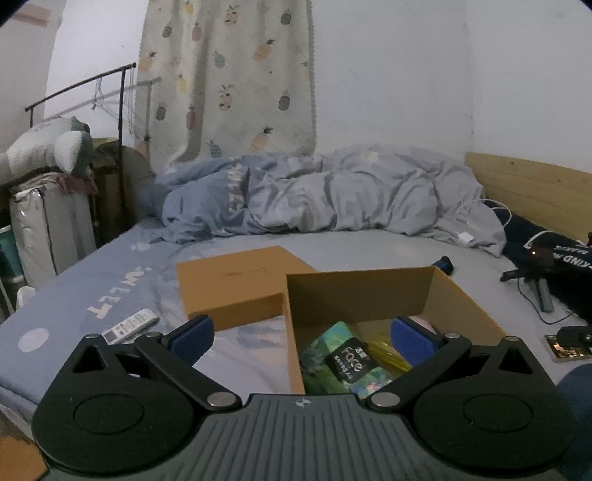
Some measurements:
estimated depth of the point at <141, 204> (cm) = 125.1
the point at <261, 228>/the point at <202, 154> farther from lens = point at <202, 154>
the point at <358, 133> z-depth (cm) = 144.9
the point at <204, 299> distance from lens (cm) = 48.7
